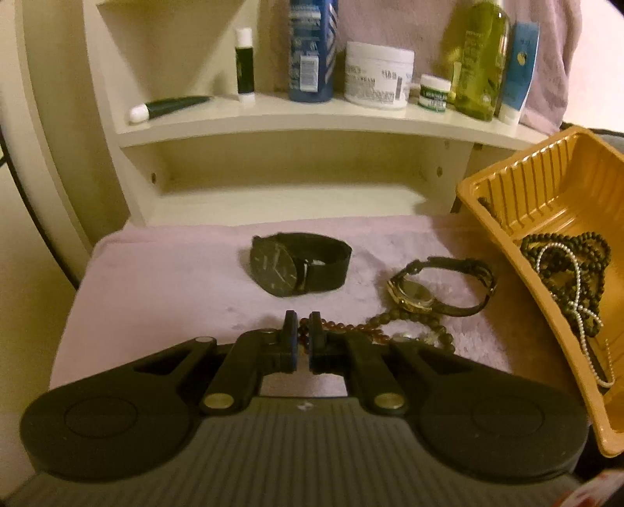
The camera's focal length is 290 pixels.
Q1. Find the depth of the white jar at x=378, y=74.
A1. about 0.205 m

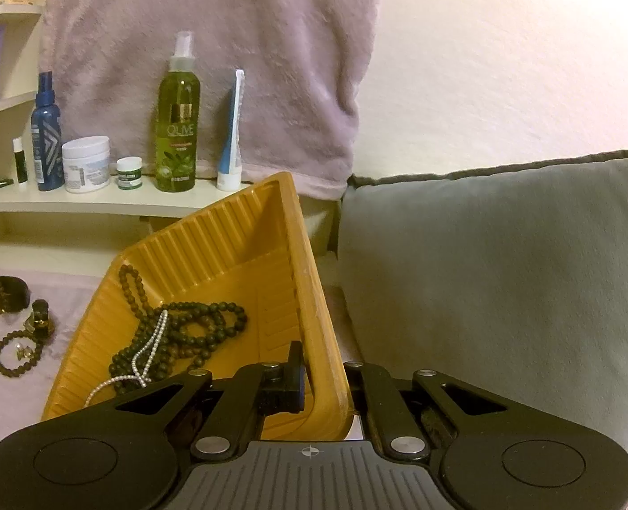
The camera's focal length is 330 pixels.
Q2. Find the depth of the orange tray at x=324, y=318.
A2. about 0.130 m

